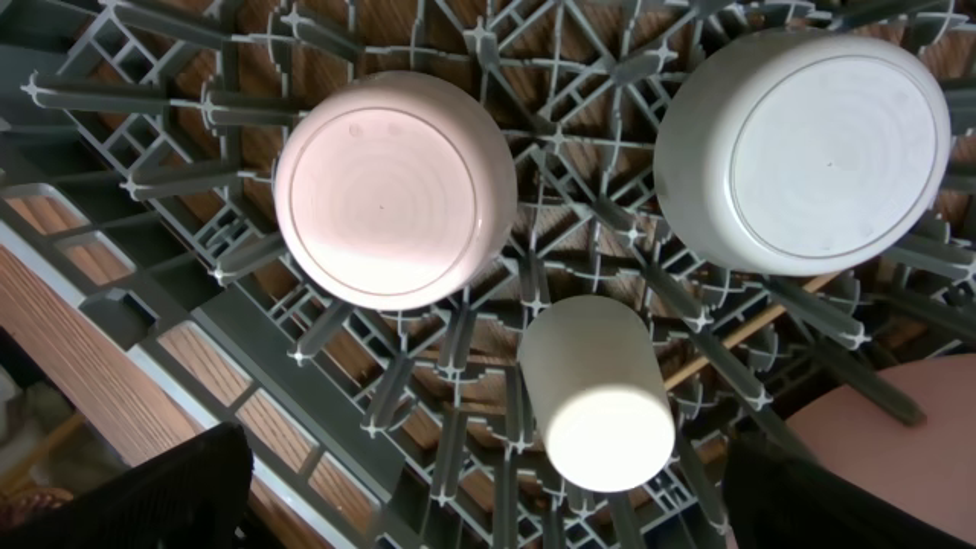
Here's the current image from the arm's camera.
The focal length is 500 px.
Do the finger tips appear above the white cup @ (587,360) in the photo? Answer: No
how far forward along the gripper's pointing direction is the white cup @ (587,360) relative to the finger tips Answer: About 11.4 cm
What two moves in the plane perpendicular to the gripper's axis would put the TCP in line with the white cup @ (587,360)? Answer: Right 4.5 cm / down 6.1 cm
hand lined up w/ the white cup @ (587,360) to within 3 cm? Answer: No
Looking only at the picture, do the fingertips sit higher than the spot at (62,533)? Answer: Yes
